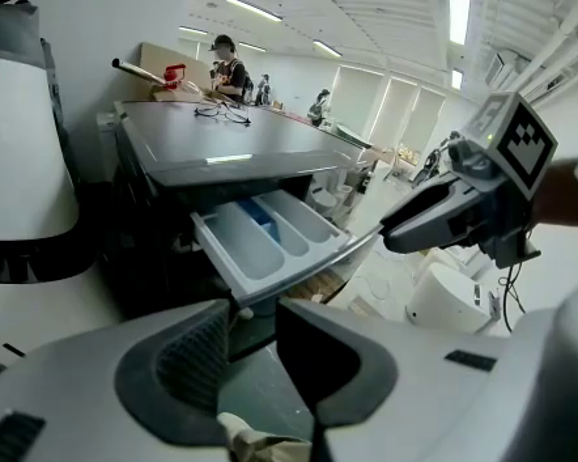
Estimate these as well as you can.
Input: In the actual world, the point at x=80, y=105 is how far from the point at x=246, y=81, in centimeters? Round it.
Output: Roughly 173 cm in a straight line.
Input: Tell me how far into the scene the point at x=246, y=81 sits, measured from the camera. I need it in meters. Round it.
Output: Its depth is about 1.82 m.
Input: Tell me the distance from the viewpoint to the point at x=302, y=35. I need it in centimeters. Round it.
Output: The point at x=302, y=35 sits about 342 cm away.
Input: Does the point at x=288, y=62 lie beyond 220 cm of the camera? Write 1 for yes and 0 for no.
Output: 1
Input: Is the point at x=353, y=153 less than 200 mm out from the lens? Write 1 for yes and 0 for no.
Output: 0
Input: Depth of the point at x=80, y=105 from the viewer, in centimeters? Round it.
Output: Its depth is about 64 cm.
